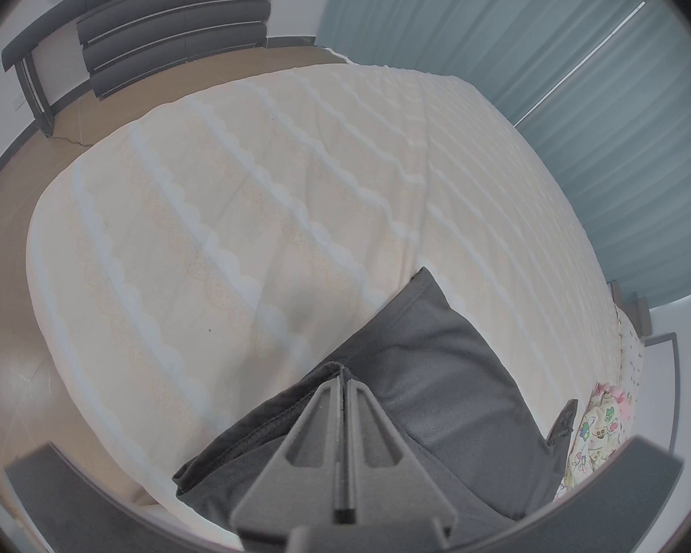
[request] For the spot at x=251, y=386 and the spot at x=467, y=377, which is farther from the camera?
[reply] The spot at x=467, y=377.
[request] For the spot at x=441, y=413 and the spot at x=474, y=304, which is farther from the camera?
[reply] The spot at x=474, y=304.
[request] Distance from the spot at x=328, y=300 to the spot at x=433, y=393? (in mm)
[reply] 126 millimeters.
[request] If I'm looking through this camera, how far away is the spot at x=433, y=393? (in mm)
[reply] 166 millimeters.
[request] Say whether the spot at x=328, y=300 is located less than 80 millimeters from the camera that shot this.
[reply] No.
[request] how far between the spot at x=441, y=413 and the spot at x=467, y=377
(in mm)
[reply] 45 millimeters.
[request] Tell me the distance from the viewpoint to the spot at x=241, y=246. (in mm)
[reply] 158 millimeters.
